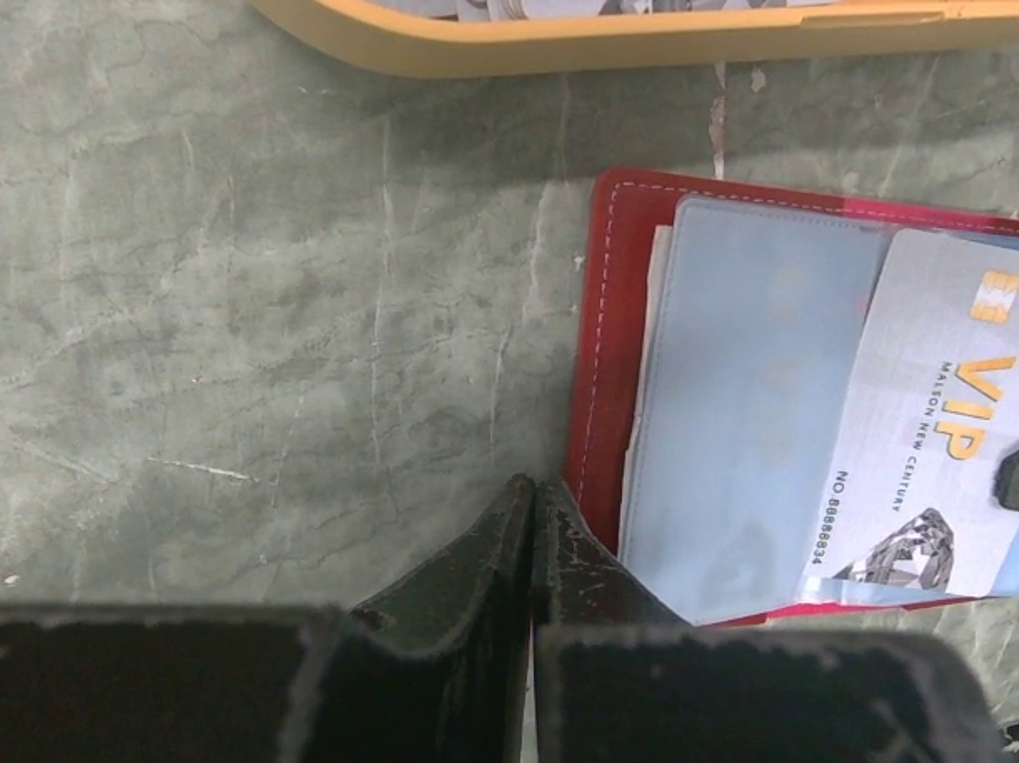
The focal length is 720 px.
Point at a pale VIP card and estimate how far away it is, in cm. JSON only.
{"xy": [991, 317], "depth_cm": 16.6}
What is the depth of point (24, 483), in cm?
12.1
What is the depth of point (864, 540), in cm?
17.3
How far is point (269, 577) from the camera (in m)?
0.139
